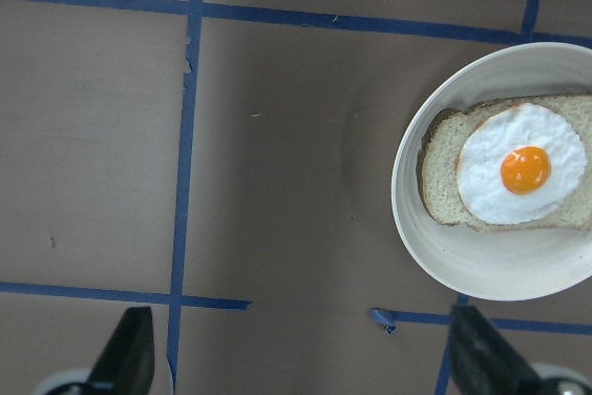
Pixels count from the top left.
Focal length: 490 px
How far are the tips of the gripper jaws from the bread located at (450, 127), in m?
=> 0.240 meters
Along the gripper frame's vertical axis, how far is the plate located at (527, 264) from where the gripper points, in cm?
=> 6.5 centimeters down
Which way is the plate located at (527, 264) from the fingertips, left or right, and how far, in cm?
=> 20.3 centimeters right
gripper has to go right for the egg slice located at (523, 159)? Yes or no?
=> yes
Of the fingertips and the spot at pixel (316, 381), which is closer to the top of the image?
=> the fingertips
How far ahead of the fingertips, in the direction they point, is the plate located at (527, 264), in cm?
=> 22.9 centimeters
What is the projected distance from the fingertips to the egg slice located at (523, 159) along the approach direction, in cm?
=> 19.2 centimeters
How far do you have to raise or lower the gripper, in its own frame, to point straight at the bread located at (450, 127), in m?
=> 0.048 meters up
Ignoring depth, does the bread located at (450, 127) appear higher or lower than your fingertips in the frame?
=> higher
